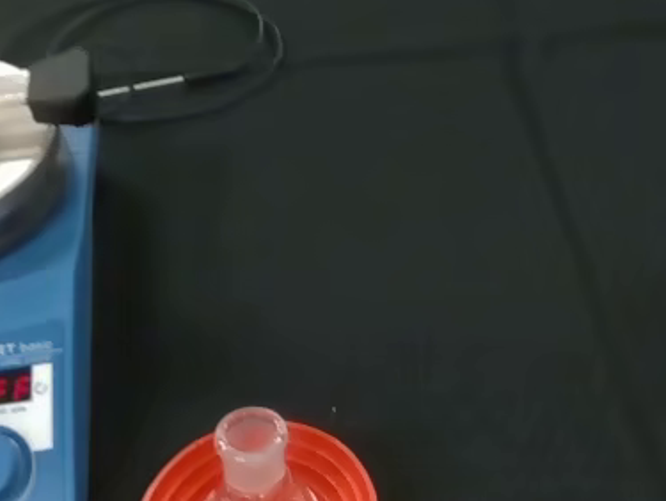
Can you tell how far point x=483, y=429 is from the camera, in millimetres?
504
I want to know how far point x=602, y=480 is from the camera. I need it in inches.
18.9
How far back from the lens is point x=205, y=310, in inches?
22.4
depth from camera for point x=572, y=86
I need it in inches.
26.9
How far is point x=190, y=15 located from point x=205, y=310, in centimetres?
27.9
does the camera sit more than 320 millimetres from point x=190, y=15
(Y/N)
Y
